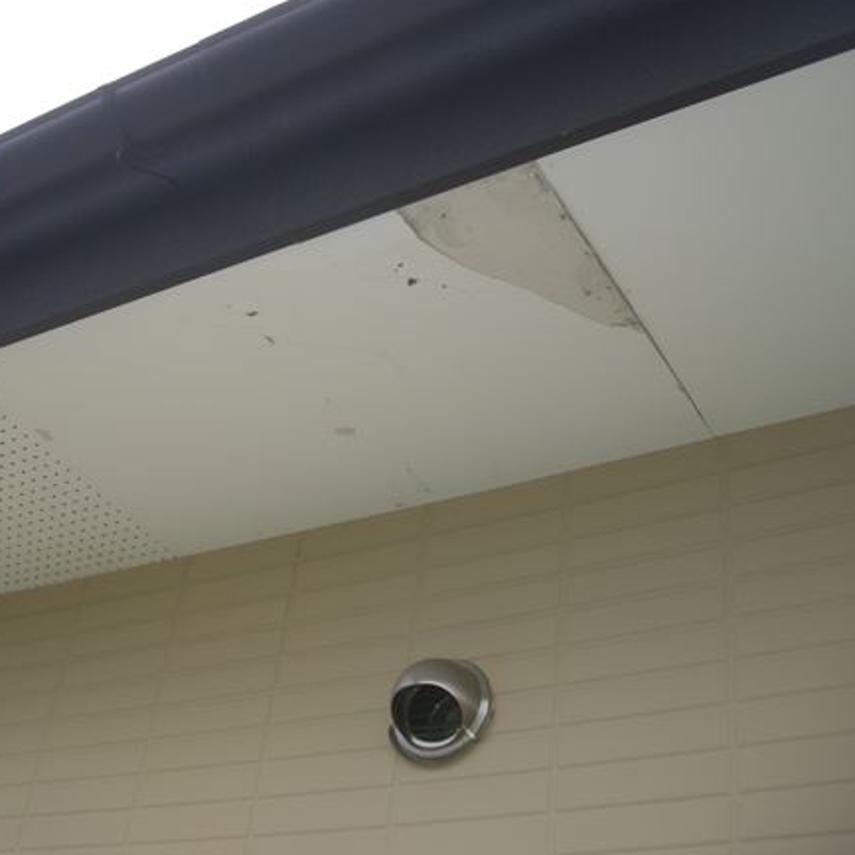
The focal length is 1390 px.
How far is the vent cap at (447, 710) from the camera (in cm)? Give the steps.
Opposite edges: (440, 657), (440, 761)
True size ≈ 13.9 cm
Size in pixels = 761 - 657 = 104 px
Depth = focal length · true size / size in pixels = 1390 · 13.9 / 104 = 185.8 cm
